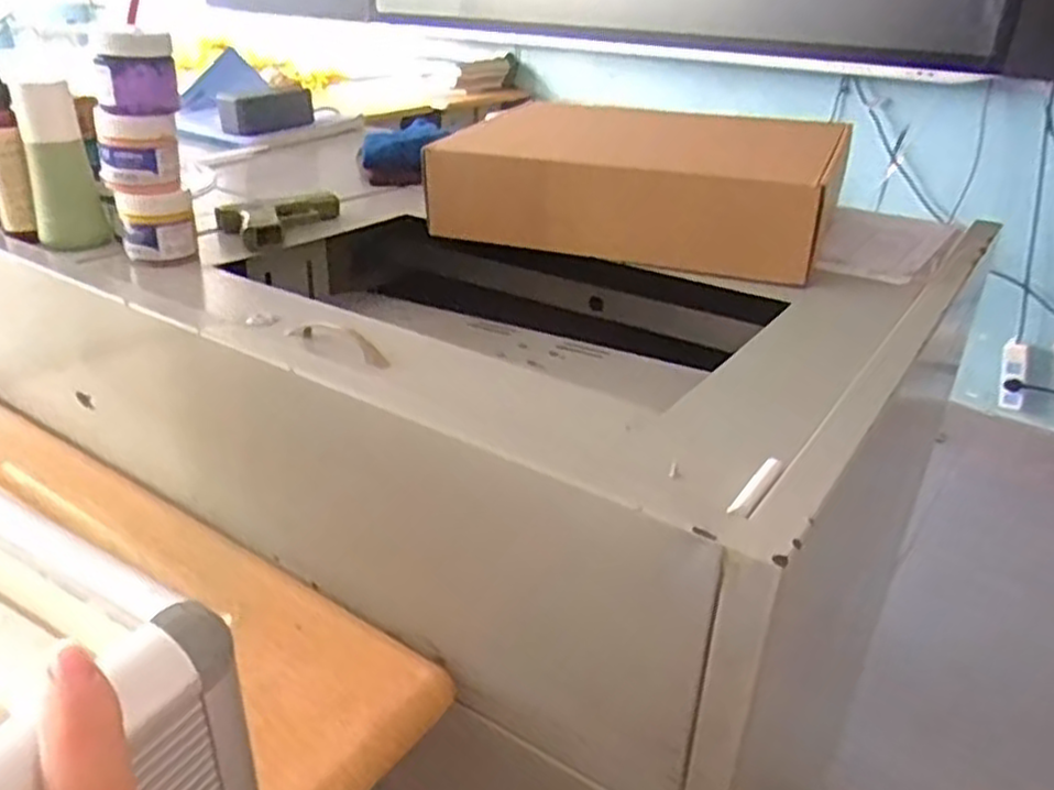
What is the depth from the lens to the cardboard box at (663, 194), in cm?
76.8
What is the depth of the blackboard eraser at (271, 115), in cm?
107.0
